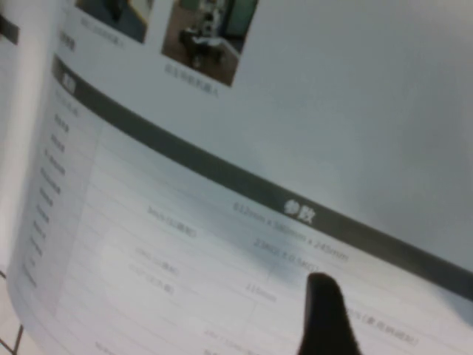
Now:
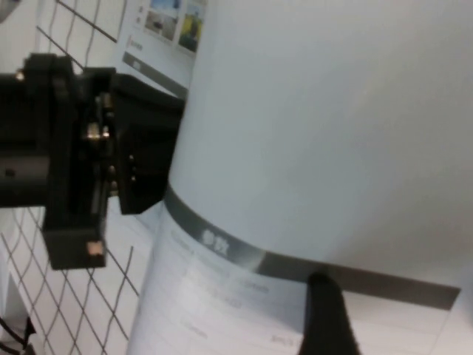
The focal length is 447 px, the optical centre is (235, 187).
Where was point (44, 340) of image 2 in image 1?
out of view
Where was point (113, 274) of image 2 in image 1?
out of view
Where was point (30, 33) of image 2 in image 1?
out of view
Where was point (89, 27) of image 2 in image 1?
out of view
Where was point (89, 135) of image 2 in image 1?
out of view
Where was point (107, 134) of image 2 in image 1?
out of view
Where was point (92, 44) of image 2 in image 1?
out of view
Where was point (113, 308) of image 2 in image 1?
out of view
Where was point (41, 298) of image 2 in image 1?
out of view
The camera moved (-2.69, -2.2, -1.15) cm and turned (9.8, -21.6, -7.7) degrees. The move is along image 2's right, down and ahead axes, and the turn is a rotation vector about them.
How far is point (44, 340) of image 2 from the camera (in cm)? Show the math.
Same point in image 1: out of view, so can't triangulate
Depth by eye ~ 51.3 cm
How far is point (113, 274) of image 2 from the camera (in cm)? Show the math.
Same point in image 1: out of view, so can't triangulate
Depth by eye ~ 38.5 cm
